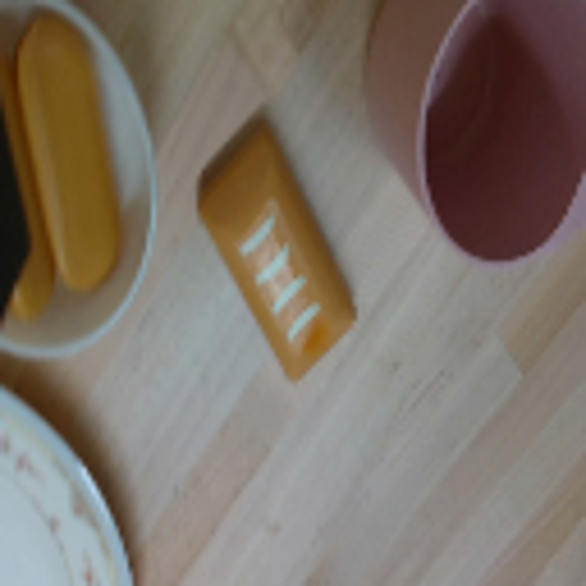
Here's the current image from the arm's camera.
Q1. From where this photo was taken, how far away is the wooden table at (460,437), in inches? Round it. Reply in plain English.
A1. About 14 inches.

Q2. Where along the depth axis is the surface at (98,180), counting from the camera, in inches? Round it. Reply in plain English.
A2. The depth is 11 inches.

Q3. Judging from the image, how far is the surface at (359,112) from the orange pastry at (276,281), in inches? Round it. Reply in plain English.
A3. Approximately 3 inches.

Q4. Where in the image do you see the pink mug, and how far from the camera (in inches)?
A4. (492,125), 12 inches

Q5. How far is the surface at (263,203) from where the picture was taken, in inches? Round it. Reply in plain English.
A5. I'd say 11 inches.

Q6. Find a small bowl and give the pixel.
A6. (116,194)

